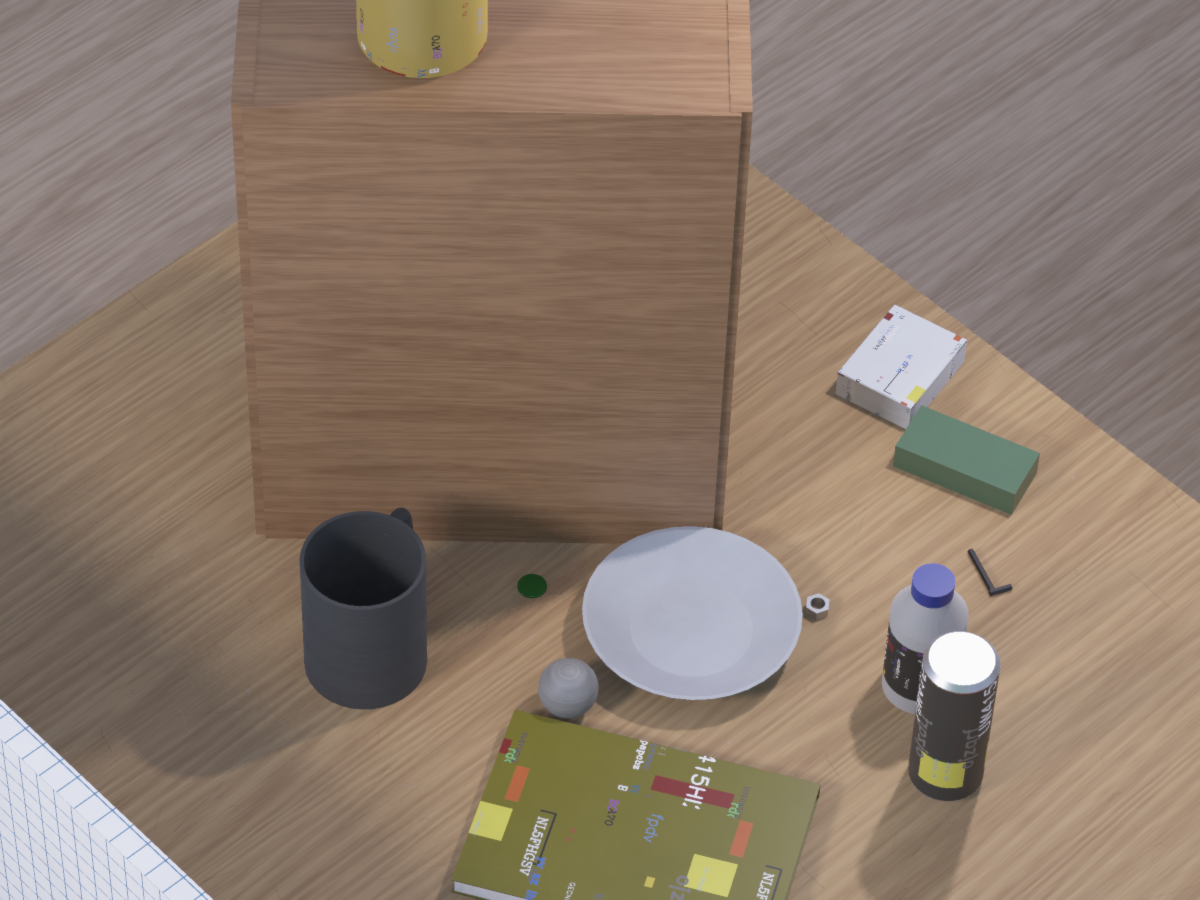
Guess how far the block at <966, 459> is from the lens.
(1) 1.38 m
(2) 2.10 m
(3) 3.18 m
(3) 3.18 m
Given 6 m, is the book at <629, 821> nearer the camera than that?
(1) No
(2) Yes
(2) Yes
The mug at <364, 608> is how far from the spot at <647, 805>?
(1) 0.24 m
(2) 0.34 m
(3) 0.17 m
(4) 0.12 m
(1) 0.24 m
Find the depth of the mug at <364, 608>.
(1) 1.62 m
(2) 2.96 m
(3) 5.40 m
(2) 2.96 m
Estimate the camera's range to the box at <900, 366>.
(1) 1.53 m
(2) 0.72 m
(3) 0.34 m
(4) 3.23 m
(4) 3.23 m
